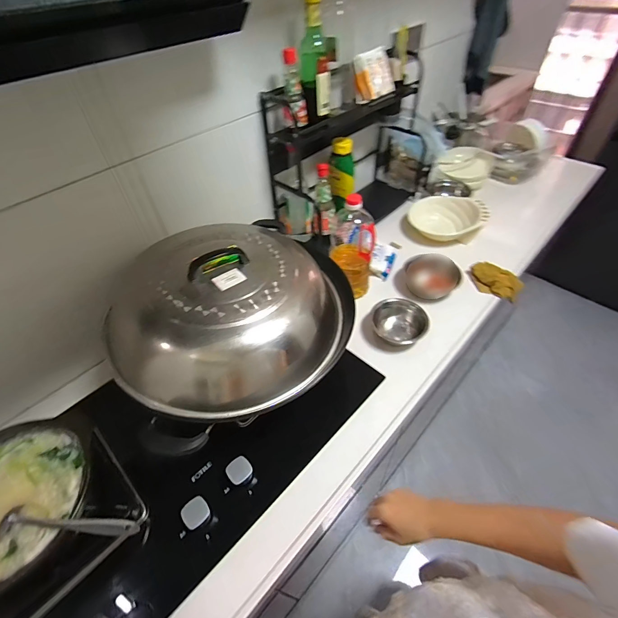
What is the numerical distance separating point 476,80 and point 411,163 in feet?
1.536

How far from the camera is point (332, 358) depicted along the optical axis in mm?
582

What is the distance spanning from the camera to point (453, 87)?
4.293ft

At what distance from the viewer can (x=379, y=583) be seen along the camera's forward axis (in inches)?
44.13

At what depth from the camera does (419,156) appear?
107.5 centimetres

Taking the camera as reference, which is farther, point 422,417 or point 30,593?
point 422,417

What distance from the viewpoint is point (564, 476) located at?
136.8 centimetres

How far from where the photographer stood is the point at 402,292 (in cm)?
92.3

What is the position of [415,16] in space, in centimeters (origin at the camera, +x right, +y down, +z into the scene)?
(36.6, -100.7, 116.3)

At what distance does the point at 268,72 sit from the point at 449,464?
1395 millimetres

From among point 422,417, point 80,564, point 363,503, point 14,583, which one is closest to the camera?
point 14,583

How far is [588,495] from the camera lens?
52.71 inches

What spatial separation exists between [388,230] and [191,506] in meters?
1.012

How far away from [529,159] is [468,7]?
0.549 metres

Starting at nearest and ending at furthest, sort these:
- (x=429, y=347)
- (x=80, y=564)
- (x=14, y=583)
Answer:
(x=14, y=583)
(x=80, y=564)
(x=429, y=347)

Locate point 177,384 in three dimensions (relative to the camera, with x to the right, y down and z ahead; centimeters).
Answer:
(-21.1, 12.1, 54.2)

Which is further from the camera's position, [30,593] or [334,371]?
[334,371]

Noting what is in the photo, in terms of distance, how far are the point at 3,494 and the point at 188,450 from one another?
292mm

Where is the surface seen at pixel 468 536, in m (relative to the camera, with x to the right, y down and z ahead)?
(0.206, 0.294, 0.437)

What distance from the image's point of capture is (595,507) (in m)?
1.315

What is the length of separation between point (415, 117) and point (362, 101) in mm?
234

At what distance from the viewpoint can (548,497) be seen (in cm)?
133.5

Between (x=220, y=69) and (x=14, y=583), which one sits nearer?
(x=14, y=583)
